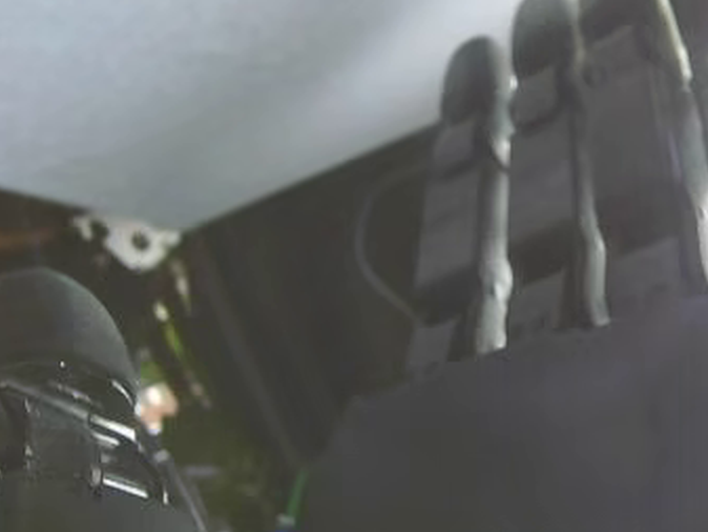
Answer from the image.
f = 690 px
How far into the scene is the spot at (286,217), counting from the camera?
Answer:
37.6 inches
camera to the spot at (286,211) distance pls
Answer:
37.6 inches
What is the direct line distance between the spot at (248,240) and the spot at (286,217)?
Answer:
2.2 inches
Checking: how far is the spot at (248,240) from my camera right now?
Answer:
37.6 inches
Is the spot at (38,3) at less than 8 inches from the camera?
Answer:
no
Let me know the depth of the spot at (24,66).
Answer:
15.0 inches
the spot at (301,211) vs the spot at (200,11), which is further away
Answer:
the spot at (301,211)
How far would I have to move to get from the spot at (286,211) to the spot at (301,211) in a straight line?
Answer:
0.7 inches
